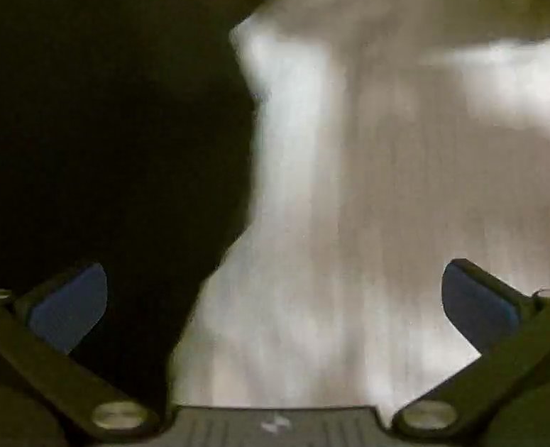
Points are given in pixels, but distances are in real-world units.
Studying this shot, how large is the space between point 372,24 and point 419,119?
67 millimetres

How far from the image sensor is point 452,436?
64 millimetres

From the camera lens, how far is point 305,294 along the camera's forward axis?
0.771 feet

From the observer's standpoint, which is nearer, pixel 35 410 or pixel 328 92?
pixel 35 410

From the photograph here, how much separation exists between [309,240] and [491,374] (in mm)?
169

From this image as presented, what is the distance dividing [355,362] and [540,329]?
0.14m

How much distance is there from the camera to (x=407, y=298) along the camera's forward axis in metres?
0.23

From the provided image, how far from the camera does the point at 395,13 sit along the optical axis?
0.28 m

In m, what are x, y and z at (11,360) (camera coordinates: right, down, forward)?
(-0.043, 0.023, 0.078)

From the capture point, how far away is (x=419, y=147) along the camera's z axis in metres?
0.25

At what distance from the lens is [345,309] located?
0.23m

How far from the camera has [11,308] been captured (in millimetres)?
100

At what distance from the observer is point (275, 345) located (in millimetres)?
232

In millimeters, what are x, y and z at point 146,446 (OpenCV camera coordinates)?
(-16, 28, 62)

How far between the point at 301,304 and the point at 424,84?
0.424 ft

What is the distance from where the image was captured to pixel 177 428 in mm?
66

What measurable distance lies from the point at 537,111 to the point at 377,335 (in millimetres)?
139

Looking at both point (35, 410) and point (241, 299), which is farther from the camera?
point (241, 299)

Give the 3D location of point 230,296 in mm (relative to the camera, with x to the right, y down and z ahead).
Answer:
(-20, 33, 243)

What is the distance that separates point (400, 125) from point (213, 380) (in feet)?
0.49
